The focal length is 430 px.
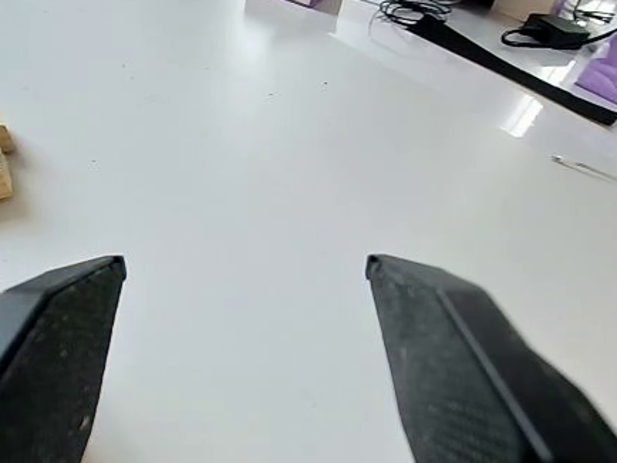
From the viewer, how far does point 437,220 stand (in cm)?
33.4

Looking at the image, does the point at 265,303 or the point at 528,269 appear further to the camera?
the point at 528,269

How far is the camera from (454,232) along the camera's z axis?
12.96 inches

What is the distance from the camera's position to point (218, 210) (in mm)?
281

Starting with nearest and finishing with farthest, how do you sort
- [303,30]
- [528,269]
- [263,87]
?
1. [528,269]
2. [263,87]
3. [303,30]

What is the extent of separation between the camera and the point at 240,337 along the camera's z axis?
219 mm

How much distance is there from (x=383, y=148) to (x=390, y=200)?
7.3 centimetres

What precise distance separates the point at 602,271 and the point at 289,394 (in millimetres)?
262

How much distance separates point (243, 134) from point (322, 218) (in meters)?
0.11

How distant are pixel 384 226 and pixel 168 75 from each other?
0.791 feet

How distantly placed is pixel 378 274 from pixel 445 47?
1.990 feet

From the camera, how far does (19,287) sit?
70 mm

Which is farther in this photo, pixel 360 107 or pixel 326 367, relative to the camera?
pixel 360 107

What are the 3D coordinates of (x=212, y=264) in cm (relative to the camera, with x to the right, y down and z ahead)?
(-5.6, 2.0, 24.7)

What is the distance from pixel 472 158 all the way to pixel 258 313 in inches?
10.91

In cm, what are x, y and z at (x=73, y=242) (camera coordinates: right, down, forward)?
(-13.4, 0.6, 23.2)

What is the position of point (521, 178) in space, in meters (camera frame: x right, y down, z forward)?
(0.186, -0.047, 0.409)

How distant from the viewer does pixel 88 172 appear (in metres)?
0.28

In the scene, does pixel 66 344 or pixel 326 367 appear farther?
pixel 326 367

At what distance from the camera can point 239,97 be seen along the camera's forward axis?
0.39 metres

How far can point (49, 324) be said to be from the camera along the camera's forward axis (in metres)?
0.07

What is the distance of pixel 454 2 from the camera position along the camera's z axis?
794mm

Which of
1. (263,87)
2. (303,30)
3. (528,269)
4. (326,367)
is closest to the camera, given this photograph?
(326,367)
